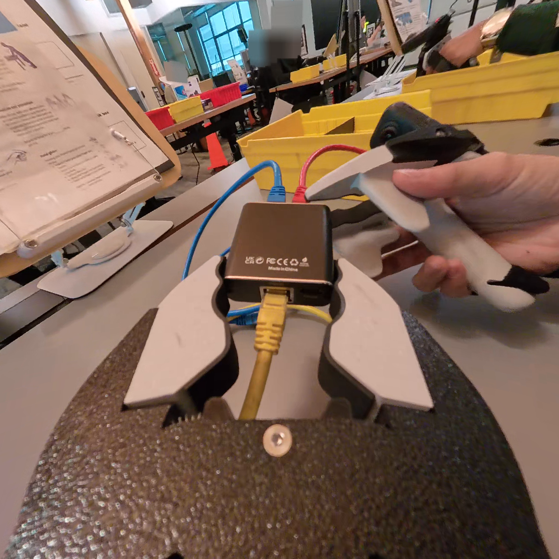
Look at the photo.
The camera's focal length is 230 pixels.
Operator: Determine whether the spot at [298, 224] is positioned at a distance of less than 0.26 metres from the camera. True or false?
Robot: true
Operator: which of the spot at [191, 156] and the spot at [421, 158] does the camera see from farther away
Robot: the spot at [191, 156]
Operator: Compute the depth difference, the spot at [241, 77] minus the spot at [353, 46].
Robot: 2.60 metres
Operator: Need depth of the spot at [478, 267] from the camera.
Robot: 0.16 metres
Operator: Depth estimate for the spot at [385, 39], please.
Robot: 3.80 metres
